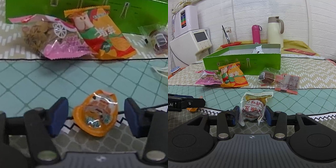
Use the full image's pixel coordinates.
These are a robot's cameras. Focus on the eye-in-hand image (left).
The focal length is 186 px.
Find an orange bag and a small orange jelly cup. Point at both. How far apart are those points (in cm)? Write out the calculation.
Orange bag: at (101, 34), depth ≈ 24.4 cm
Small orange jelly cup: at (96, 114), depth ≈ 15.2 cm
Difference across the image ≈ 7.8 cm
Depth difference = 24.4 - 15.2 = 9.2 cm
Total distance = sqrt(difference across the image^2 + depth difference^2) = sqrt(7.8^2 + 9.2^2) = 12.1 cm
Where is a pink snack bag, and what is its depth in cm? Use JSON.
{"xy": [52, 39], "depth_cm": 18.4}
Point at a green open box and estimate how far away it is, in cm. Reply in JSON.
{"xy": [87, 0], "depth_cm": 26.3}
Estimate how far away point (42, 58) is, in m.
0.214
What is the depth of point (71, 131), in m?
0.147
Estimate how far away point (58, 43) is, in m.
0.187
